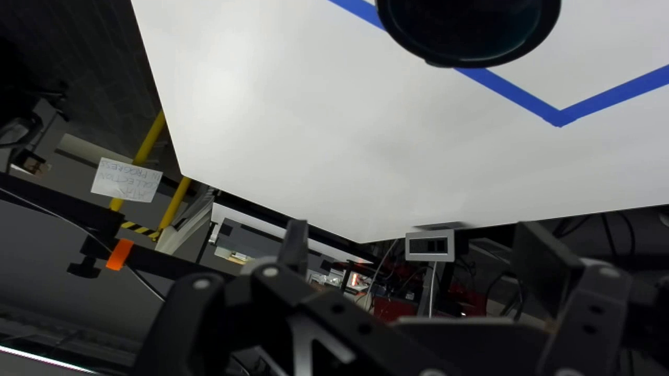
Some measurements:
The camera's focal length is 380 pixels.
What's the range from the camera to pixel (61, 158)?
The depth is 4.99 metres.

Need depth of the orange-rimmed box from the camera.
I don't see any orange-rimmed box in this image.

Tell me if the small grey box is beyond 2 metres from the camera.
no

